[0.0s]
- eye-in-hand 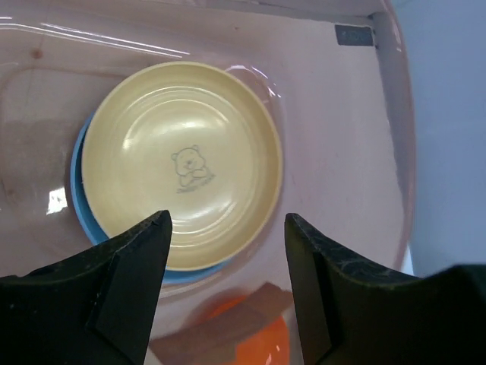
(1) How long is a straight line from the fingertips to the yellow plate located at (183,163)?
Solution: 17.1 cm
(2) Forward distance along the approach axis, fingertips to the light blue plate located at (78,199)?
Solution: 6.5 cm
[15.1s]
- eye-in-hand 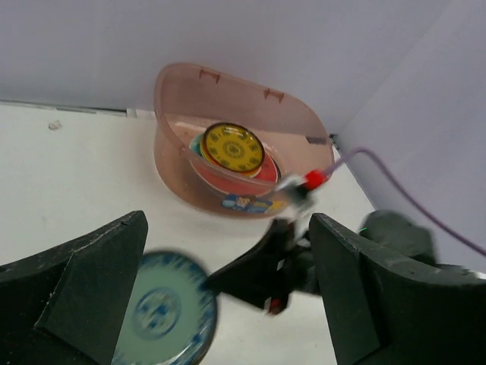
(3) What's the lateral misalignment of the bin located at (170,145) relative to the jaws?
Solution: left by 11.6 cm
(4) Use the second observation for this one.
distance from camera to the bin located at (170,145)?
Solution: 53.3 cm
